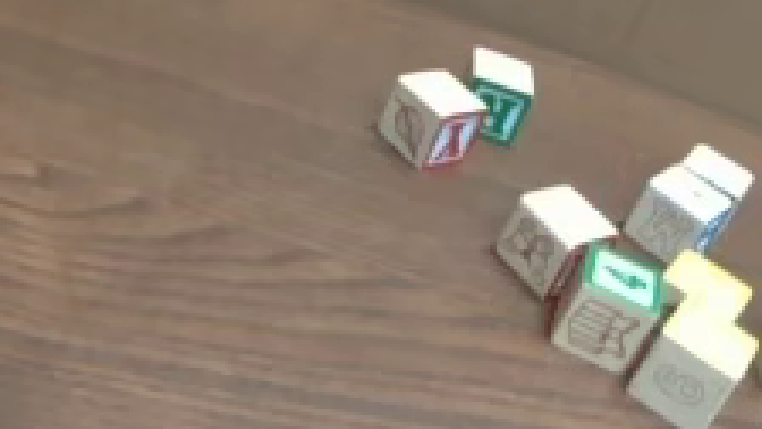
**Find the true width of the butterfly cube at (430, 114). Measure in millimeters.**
40 millimeters, roughly.

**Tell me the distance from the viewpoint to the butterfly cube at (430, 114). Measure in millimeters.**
About 468 millimeters from the camera.

